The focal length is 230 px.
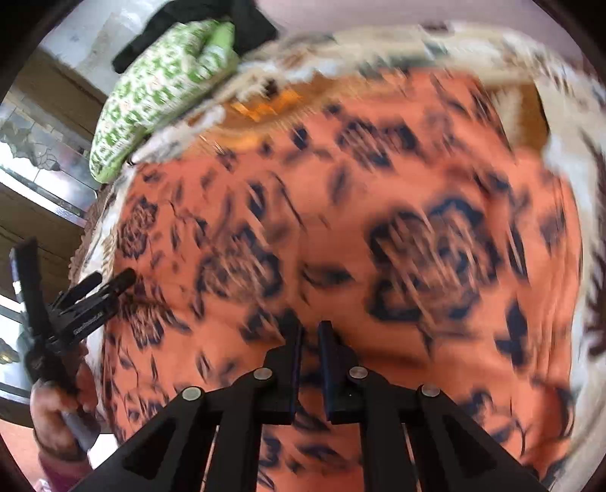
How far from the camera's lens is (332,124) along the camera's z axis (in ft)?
0.513

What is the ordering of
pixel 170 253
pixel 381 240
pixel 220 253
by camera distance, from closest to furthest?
1. pixel 381 240
2. pixel 220 253
3. pixel 170 253

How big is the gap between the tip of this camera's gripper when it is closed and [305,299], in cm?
1.7

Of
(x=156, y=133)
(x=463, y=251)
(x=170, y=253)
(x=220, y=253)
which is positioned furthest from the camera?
(x=156, y=133)

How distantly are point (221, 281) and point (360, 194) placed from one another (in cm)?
11.1

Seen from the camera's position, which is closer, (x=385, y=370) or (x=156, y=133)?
(x=385, y=370)

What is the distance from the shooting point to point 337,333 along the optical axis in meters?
0.119

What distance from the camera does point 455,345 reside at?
91mm

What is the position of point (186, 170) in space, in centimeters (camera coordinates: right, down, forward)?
(-13.5, -10.7, 22.0)

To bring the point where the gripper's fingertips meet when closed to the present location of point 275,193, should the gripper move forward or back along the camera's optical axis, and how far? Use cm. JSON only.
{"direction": "forward", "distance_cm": 2.8}

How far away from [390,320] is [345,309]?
25 mm

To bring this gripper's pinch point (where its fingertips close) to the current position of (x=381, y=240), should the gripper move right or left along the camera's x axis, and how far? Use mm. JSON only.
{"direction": "right", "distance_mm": 39}

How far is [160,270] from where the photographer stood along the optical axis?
0.627ft

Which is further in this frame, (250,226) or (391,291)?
(250,226)

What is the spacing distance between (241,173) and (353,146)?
9.5cm

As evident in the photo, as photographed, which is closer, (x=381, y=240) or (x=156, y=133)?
(x=381, y=240)

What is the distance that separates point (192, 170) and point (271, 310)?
185 millimetres

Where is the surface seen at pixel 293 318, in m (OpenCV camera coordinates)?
(-0.007, 0.031, 0.131)

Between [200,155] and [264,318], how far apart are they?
206mm

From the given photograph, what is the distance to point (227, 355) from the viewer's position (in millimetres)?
141

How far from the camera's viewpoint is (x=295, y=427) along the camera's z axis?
0.354ft

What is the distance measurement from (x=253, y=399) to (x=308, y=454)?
77 millimetres

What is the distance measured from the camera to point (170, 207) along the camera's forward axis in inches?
8.40

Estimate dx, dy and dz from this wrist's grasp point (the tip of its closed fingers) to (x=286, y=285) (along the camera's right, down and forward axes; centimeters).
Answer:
(-1.3, -2.5, 0.9)

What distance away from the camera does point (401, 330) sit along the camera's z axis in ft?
0.344

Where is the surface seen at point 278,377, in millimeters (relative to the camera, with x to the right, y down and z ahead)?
(-10, 41, 77)

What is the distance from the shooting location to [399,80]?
0.508 feet
